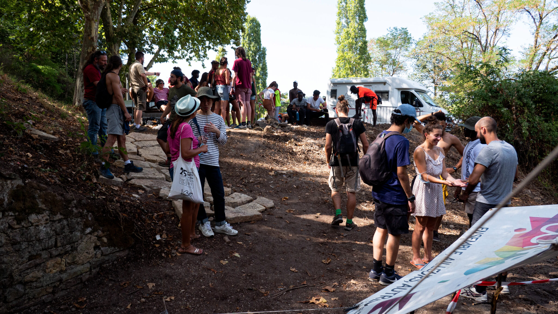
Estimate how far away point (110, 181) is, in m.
4.72
